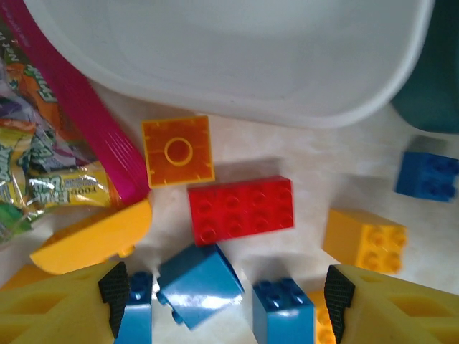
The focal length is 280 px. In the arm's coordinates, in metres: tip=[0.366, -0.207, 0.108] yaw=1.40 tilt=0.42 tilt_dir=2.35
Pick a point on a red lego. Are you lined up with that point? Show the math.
Red lego: pixel (251, 207)
Spot straight below the gripper: (195, 218)
Gap right in the image ≈ 0.034 m
Gap up in the image ≈ 0.005 m
Image right, in the arm's axes = (cos(yaw), sin(yaw)) = (cos(1.40), sin(1.40)) = (0.170, 0.985)
Image up, in the arm's axes = (-sin(yaw), cos(yaw)) = (-0.985, 0.170)
Move = gap right × image right + gap up × image up = 0.034 × (0.170, 0.985) + 0.005 × (-0.985, 0.170) = (0.001, 0.034) m
New position = tip + move = (0.366, -0.207) + (0.001, 0.034) = (0.367, -0.173) m
Distance to move = √(0.001² + 0.034²) = 0.034 m
Lined up (within 0.02 m)? 0.034 ≥ 0.02, so no
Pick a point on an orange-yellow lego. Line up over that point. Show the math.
Orange-yellow lego: pixel (362, 239)
Spot straight below the gripper: (195, 218)
Gap right in the image ≈ 0.098 m
Gap up in the image ≈ -0.015 m
Image right, in the arm's axes = (cos(yaw), sin(yaw)) = (cos(1.40), sin(1.40)) = (0.170, 0.985)
Image up, in the arm's axes = (-sin(yaw), cos(yaw)) = (-0.985, 0.170)
Move = gap right × image right + gap up × image up = 0.098 × (0.170, 0.985) + (-0.015) × (-0.985, 0.170) = (0.031, 0.094) m
New position = tip + move = (0.366, -0.207) + (0.031, 0.094) = (0.397, -0.113) m
Distance to move = √(0.031² + 0.094²) = 0.099 m
Lined up before the move (within 0.02 m)? 0.099 ≥ 0.02, so no
